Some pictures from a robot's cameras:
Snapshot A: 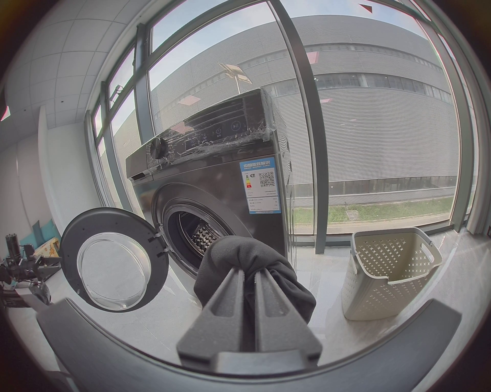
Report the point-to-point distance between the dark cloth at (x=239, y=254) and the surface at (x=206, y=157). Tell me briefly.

Roughly 233 millimeters.

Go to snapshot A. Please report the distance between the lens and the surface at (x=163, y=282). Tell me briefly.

466 millimeters or so.

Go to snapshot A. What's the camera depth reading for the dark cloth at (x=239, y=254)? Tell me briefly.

Estimated at 84 millimeters.

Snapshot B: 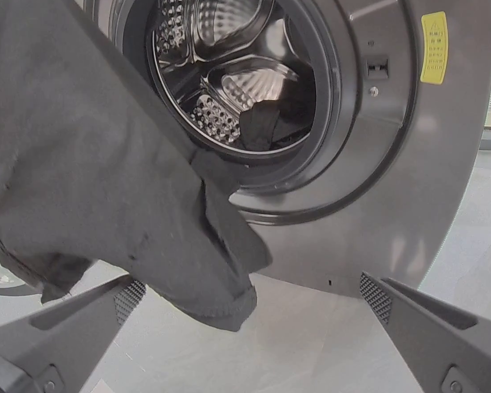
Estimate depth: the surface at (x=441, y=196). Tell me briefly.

Looks like 203 millimeters.

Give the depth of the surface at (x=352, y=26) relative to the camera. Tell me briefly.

Maybe 142 millimeters.

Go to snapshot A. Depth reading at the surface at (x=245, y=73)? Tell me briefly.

The surface at (x=245, y=73) sits about 693 millimeters away.

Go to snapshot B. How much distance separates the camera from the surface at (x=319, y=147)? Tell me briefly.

Close to 239 millimeters.

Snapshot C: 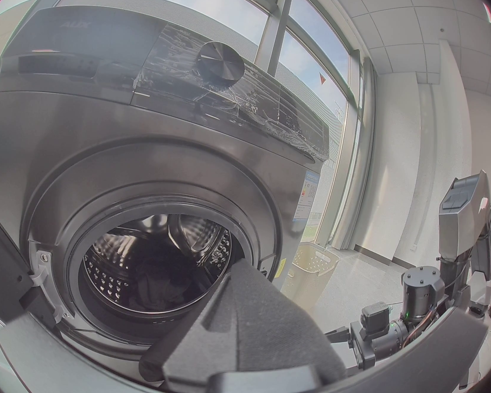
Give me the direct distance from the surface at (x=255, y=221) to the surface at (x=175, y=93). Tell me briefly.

Just about 224 millimeters.

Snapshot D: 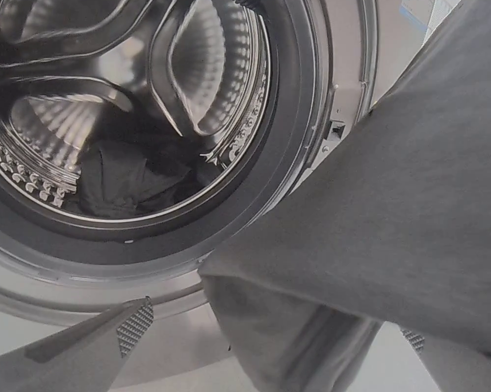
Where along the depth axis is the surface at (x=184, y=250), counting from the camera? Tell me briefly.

The surface at (x=184, y=250) sits about 255 millimeters away.

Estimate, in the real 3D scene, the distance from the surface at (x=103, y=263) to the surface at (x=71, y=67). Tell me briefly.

Around 315 millimeters, point to point.

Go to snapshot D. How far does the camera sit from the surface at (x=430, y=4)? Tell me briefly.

Around 194 millimeters.

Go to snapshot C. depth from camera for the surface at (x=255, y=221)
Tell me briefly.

Roughly 268 millimeters from the viewpoint.

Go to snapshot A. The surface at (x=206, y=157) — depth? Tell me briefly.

Around 266 millimeters.

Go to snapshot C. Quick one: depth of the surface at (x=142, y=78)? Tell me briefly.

I'd say 110 millimeters.

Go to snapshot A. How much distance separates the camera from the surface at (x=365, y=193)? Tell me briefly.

698 millimeters.

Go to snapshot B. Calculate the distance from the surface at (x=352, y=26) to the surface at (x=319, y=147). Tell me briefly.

That's roughly 126 millimeters.

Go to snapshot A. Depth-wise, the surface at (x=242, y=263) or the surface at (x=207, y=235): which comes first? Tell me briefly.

The surface at (x=242, y=263) is nearer the lens.

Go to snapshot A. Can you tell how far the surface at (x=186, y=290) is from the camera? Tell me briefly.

Maybe 661 millimeters.

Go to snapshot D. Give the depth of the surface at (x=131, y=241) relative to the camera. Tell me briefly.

I'd say 276 millimeters.

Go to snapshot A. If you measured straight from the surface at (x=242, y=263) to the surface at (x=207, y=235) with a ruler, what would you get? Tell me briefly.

About 612 millimeters apart.

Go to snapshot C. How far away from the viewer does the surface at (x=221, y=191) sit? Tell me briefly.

The depth is 213 millimeters.

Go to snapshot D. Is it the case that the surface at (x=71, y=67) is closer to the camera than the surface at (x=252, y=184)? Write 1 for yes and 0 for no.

0

